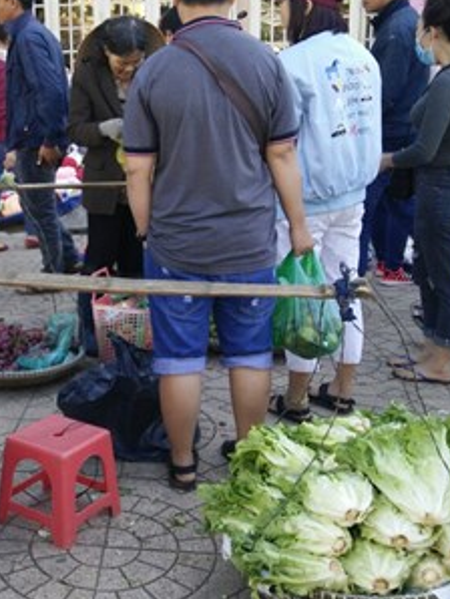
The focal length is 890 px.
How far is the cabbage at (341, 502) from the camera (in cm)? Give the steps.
Opposite edges: (299, 496), (374, 496)
Real size ≈ 21.8 cm
Size in pixels = 374 - 299 = 75 px
Distance = focal length * real size / size in pixels = 890 * 21.8 / 75 = 258.7 cm
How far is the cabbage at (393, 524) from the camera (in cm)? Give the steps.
Opposite edges: (369, 512), (429, 547)
Real size ≈ 19.8 cm
Size in pixels = sqrt((429 - 369)^2 + (547 - 512)^2) = 69 px
Distance = focal length * real size / size in pixels = 890 * 19.8 / 69 = 255.4 cm
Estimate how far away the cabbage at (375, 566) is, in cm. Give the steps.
Opposite edges: (342, 559), (409, 578)
Real size ≈ 19.6 cm
Size in pixels = sqrt((409 - 342)^2 + (578 - 559)^2) = 70 px
Distance = focal length * real size / size in pixels = 890 * 19.6 / 70 = 249.2 cm
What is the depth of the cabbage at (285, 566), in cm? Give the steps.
Opposite edges: (227, 557), (348, 583)
Real size ≈ 34.8 cm
Size in pixels = sqrt((348 - 227)^2 + (583 - 557)^2) = 124 px
Distance = focal length * real size / size in pixels = 890 * 34.8 / 124 = 249.8 cm
